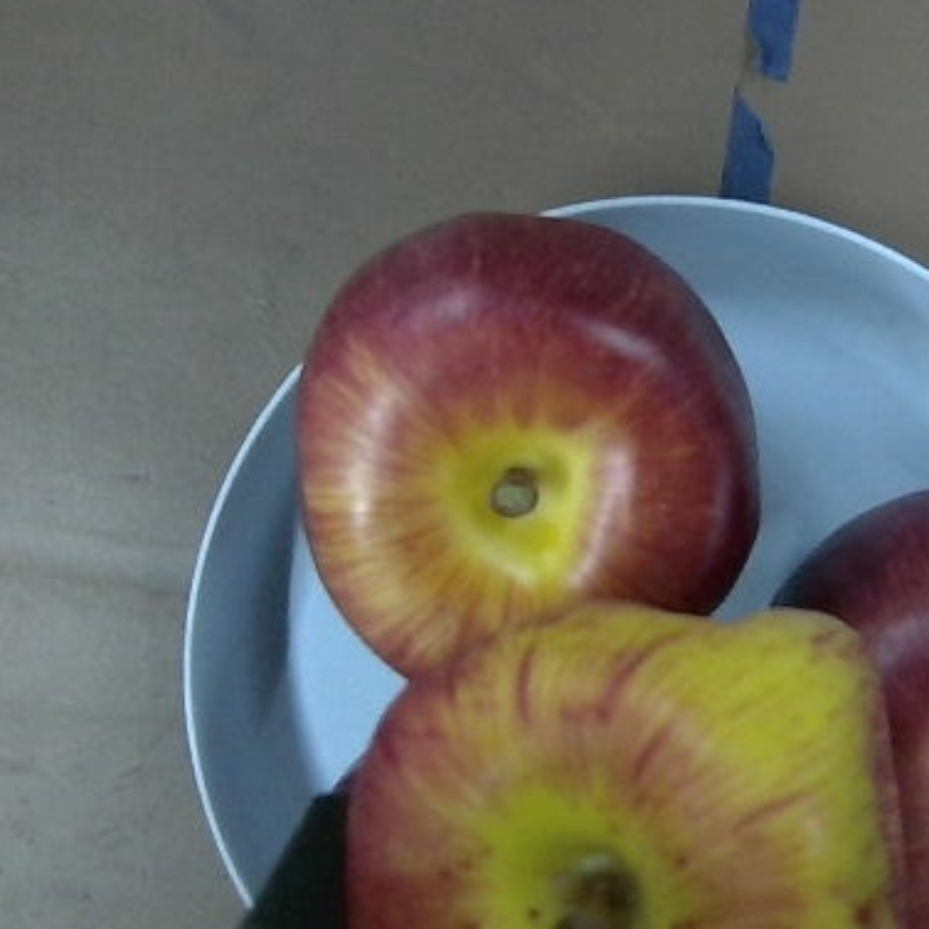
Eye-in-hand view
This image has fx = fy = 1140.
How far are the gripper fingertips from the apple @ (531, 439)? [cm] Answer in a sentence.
The apple @ (531, 439) sits 5.9 cm from the gripper's fingertips.
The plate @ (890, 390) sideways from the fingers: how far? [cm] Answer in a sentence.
Lining my fingers up with the plate @ (890, 390) takes a sideways move of 3.8 cm right.
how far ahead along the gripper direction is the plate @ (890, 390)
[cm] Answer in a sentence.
In the gripper's forward direction, the gap from the tips to the plate @ (890, 390) measures 6.8 cm.
